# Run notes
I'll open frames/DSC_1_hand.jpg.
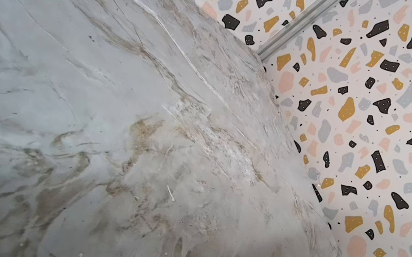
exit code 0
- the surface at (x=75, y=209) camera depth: 23.6 cm
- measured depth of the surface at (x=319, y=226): 57.7 cm
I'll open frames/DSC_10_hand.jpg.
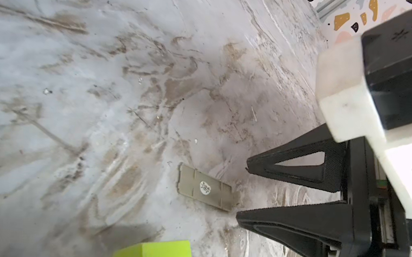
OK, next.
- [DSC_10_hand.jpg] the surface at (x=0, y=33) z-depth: 17.5 cm
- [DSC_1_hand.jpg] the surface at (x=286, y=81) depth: 83.7 cm
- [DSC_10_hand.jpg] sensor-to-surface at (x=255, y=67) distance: 37.5 cm
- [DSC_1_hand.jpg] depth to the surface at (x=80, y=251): 22.0 cm
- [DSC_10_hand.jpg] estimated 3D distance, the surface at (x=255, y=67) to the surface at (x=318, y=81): 27.4 cm
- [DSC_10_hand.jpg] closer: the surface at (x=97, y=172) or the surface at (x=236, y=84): the surface at (x=97, y=172)
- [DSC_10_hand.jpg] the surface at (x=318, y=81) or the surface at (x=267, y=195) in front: the surface at (x=318, y=81)
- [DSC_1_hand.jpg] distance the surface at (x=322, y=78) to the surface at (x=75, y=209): 71.7 cm
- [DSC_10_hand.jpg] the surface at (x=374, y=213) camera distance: 13.7 cm
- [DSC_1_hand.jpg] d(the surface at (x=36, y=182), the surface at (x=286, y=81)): 73.3 cm
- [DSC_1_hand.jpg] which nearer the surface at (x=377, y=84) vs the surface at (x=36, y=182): the surface at (x=36, y=182)
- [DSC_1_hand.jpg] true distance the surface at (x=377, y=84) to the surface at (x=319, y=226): 38.9 cm
